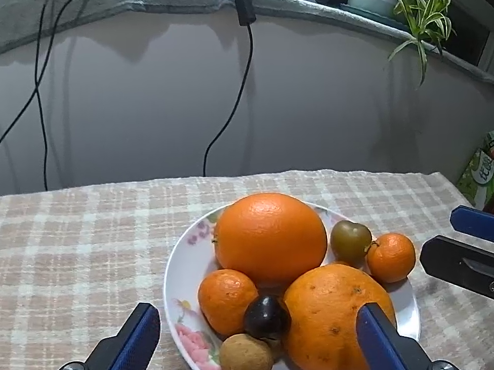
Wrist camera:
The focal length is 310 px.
The breadth of the dark plum at [265, 318] is about 23 millimetres.
The dark plum at [265, 318] and the checked tablecloth at [11, 282] sit about 194 millimetres from each other.
Seen from the camera, of the green-brown fruit at [351, 241] and the brown round fruit at [247, 358] the further one is the green-brown fruit.
Of the green packet at [489, 167] and the checked tablecloth at [11, 282], the camera is closer to the checked tablecloth.
The estimated depth of the white flowered plate at [172, 288] from the camera is 180 millimetres.
